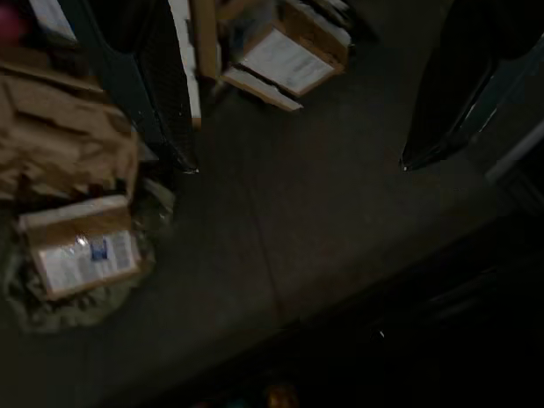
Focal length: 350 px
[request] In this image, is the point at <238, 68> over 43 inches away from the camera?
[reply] no
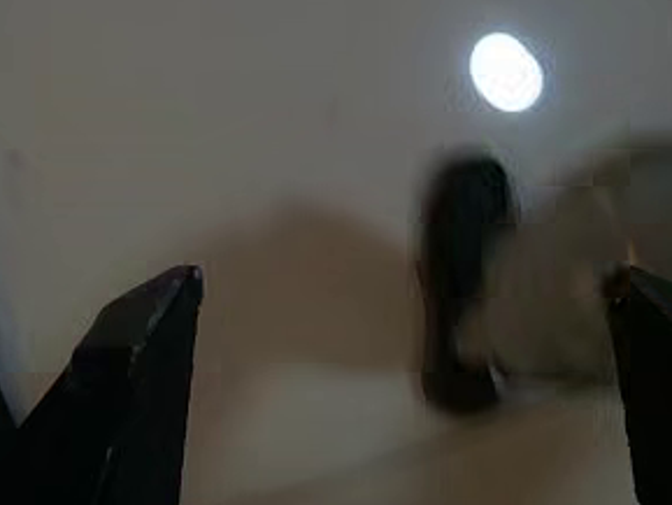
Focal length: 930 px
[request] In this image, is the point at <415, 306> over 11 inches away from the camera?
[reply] yes
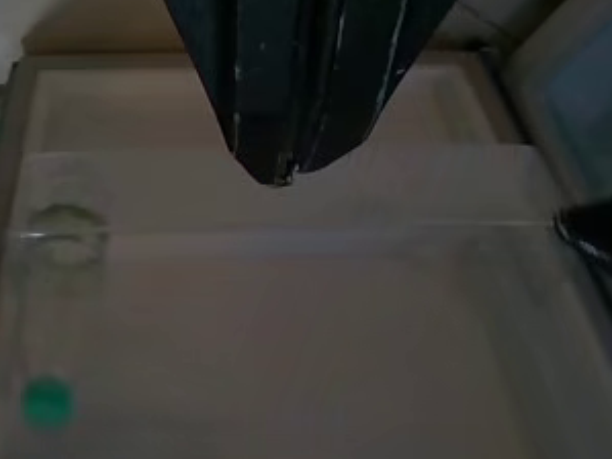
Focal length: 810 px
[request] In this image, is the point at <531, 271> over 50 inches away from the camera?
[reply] no
